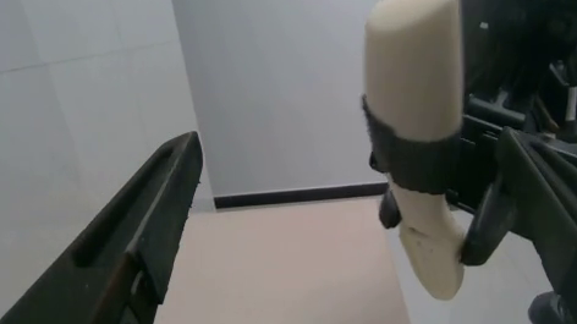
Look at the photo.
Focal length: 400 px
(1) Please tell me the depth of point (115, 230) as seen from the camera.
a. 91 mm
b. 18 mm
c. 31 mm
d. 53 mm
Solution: a
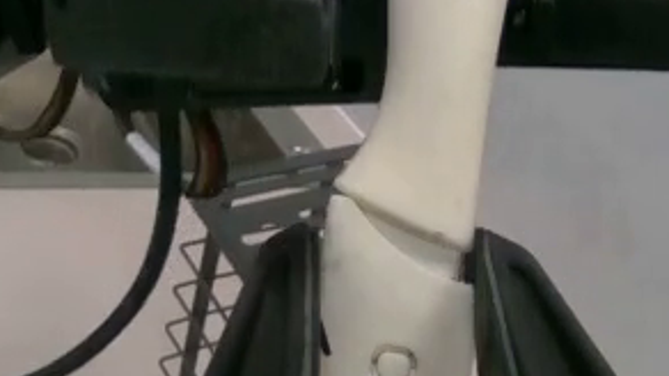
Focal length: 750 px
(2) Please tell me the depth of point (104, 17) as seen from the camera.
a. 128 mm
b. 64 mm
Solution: a
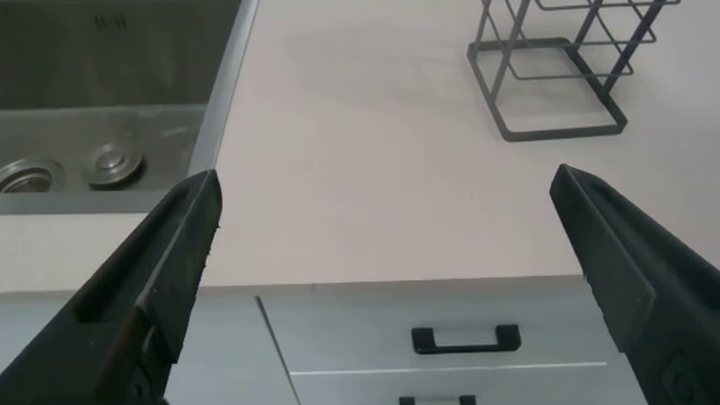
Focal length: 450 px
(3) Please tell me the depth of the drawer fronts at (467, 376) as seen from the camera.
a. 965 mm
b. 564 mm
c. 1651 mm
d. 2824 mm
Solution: b
